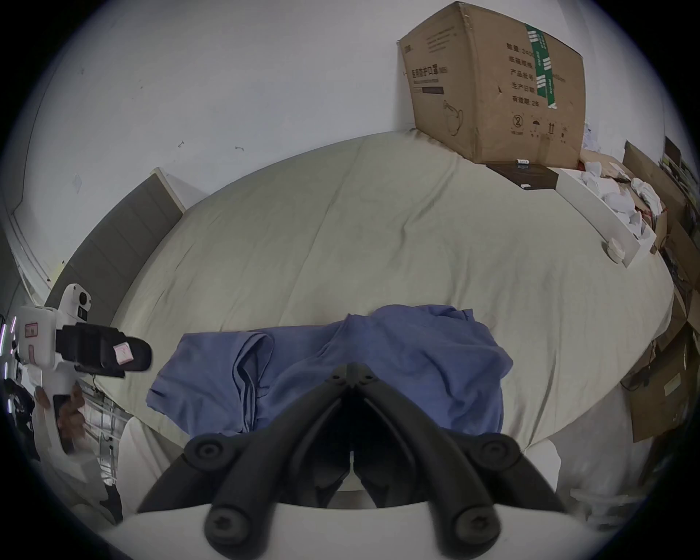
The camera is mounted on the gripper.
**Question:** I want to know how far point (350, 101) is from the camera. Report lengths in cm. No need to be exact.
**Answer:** 76 centimeters

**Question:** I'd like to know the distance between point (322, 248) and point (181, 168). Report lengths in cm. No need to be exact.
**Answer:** 128 centimeters

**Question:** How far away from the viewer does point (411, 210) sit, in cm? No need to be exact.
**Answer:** 36 centimeters

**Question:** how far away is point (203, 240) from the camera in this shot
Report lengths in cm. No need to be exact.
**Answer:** 55 centimeters

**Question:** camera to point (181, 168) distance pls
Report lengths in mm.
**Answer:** 869 millimeters

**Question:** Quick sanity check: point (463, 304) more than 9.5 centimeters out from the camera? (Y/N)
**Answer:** Y

